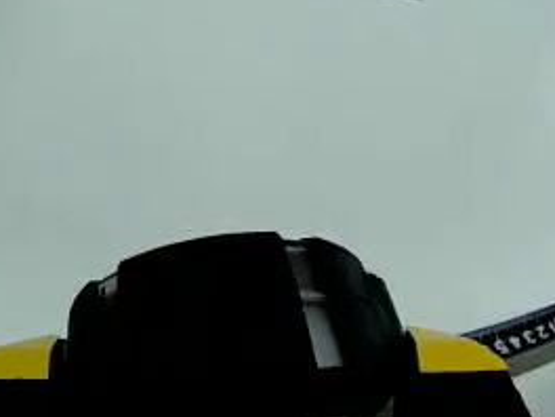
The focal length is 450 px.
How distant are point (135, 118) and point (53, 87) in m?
0.055

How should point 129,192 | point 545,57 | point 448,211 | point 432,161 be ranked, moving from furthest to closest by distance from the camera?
point 545,57 → point 432,161 → point 448,211 → point 129,192

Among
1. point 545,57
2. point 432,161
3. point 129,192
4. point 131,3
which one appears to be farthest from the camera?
point 545,57

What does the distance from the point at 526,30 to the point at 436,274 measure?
489 mm

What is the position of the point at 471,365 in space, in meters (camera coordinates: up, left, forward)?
(-0.038, -0.044, 0.092)

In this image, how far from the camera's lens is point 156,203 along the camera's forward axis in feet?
0.640

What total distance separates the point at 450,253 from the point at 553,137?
20.0 centimetres

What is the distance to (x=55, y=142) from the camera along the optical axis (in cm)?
20.0

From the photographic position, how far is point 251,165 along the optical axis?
0.225 m

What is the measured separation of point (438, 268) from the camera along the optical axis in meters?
0.209

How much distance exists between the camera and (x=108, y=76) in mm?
241

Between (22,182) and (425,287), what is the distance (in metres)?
0.192

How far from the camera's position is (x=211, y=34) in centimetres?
29.8

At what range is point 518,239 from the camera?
237mm

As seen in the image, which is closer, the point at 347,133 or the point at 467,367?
the point at 467,367

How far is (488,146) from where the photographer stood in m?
0.291

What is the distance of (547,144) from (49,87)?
367mm

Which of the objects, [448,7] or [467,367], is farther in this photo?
[448,7]

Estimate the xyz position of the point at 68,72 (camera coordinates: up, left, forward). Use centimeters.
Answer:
(7.7, 12.4, 23.5)

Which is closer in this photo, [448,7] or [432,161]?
[432,161]

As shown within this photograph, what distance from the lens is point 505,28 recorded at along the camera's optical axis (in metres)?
0.489

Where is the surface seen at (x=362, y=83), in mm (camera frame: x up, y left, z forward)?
(86, -61, 302)

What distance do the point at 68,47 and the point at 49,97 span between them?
0.053m
